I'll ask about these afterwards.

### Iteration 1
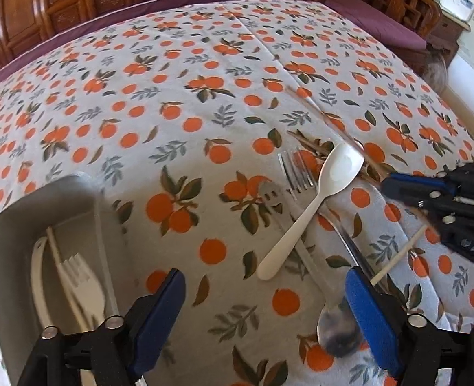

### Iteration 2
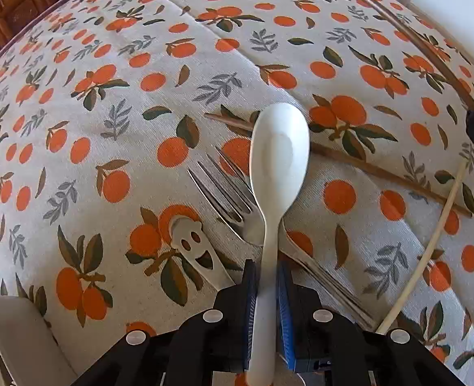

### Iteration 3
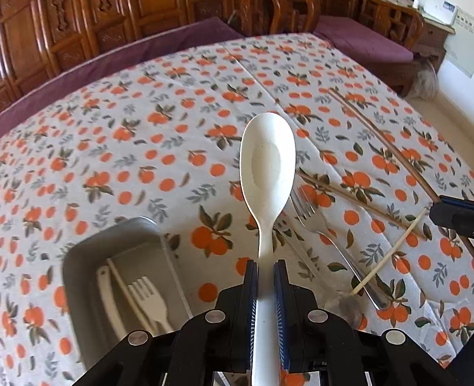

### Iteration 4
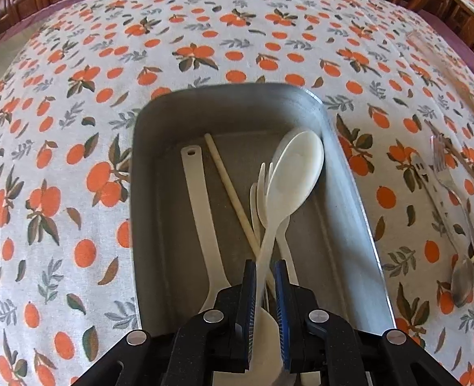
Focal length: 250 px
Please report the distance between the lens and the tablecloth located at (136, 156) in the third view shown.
0.357 metres

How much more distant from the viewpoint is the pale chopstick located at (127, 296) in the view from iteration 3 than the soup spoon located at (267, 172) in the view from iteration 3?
0.097 metres

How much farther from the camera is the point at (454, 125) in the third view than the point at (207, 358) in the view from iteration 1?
1.036 metres

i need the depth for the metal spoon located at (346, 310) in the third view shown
0.219 metres

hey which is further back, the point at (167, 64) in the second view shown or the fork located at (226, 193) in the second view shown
The point at (167, 64) in the second view shown

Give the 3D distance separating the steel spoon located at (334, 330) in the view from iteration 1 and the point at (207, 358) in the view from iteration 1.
0.095 metres

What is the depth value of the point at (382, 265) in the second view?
0.123 metres

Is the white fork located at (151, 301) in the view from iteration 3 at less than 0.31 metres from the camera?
Yes

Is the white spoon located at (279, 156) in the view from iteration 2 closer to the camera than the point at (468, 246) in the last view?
Yes

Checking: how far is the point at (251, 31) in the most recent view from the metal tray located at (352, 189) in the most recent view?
0.263 metres

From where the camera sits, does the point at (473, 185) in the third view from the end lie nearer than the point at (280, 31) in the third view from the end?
Yes

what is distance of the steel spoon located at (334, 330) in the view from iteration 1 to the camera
0.154 metres

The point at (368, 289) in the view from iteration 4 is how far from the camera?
0.119 metres

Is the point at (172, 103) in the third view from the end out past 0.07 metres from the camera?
Yes

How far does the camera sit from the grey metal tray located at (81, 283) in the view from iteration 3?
0.230 metres

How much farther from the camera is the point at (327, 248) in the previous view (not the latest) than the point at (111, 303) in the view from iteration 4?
0.118 metres

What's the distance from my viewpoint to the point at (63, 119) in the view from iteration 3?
0.446 metres

